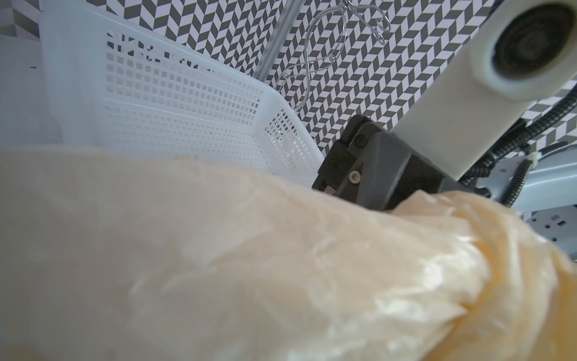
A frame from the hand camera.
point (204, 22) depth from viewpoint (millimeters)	458
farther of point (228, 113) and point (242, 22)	point (242, 22)
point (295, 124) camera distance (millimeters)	449
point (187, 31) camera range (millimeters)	446
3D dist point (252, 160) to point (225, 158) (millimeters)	63
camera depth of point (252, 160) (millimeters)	449
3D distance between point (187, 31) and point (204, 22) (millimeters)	44
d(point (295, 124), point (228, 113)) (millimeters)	152
